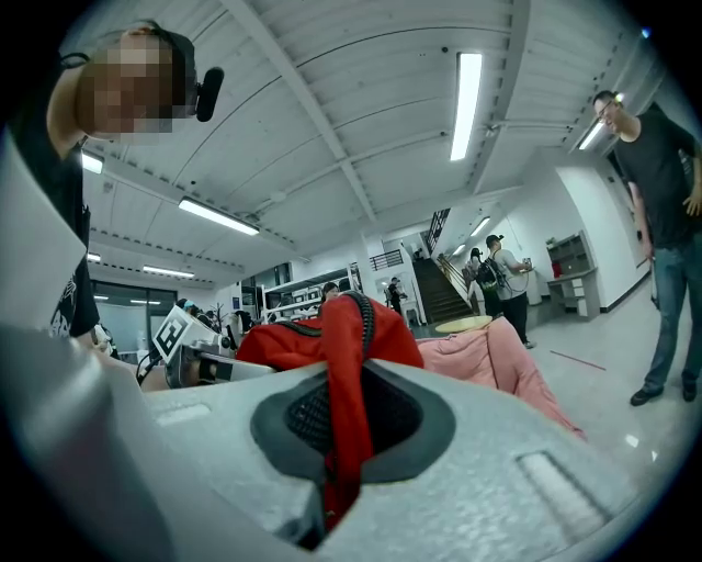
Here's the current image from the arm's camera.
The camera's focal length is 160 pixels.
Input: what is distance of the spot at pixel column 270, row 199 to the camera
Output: I'd say 1.93 m.
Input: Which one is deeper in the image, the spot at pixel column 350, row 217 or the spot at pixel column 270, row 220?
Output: It's the spot at pixel column 350, row 217.
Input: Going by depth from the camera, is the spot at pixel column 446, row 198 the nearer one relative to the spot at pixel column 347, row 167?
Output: No
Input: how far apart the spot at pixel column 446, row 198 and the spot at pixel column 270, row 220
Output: I get 3.32 m.
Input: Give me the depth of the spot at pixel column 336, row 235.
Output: The spot at pixel column 336, row 235 sits about 3.45 m away.
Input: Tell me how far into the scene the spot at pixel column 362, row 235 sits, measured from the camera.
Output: About 3.28 m from the camera.
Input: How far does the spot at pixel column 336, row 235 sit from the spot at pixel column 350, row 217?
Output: 0.49 m or so.
